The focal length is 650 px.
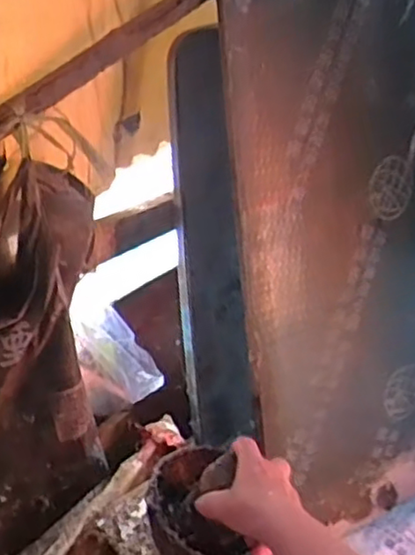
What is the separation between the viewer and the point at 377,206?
828 millimetres

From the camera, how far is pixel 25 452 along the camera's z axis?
68.1 centimetres

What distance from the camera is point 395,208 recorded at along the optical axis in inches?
33.24

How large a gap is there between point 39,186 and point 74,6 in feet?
0.558

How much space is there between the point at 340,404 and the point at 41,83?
21.28 inches

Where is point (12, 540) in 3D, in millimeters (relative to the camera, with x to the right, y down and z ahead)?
(-273, 368, 874)

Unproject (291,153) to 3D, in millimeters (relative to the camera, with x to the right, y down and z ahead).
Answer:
(86, -136, 741)

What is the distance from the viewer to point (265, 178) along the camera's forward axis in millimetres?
726

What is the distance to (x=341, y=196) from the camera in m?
0.799

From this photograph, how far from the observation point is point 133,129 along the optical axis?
0.763 m

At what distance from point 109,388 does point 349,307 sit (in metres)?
0.319

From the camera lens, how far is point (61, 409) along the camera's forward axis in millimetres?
661

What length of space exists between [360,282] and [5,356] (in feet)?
1.501

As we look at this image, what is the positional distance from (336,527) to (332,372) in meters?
0.218

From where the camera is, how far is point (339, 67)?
75.3 centimetres

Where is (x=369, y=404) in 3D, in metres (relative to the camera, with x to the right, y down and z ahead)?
(0.204, 0.167, 0.903)

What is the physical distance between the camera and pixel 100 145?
2.391 ft
